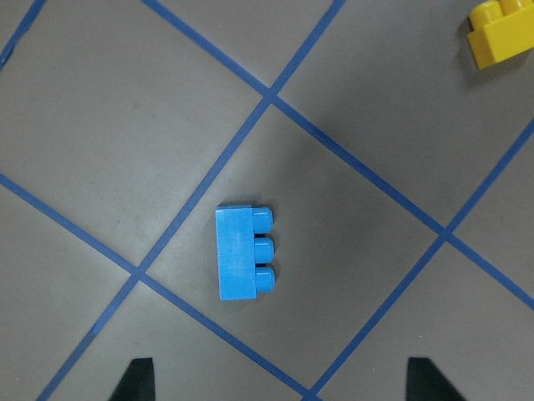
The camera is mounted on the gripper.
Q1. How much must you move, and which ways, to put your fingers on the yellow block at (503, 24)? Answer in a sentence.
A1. It needs 8.9 in right, 8.4 in up and 10.2 in forward.

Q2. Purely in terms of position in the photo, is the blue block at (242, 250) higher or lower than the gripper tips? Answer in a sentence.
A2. The blue block at (242, 250) is higher in the photo.

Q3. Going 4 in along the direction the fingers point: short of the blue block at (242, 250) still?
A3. Yes.

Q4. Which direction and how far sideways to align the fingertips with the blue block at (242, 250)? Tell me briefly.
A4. About 0.9 in left.

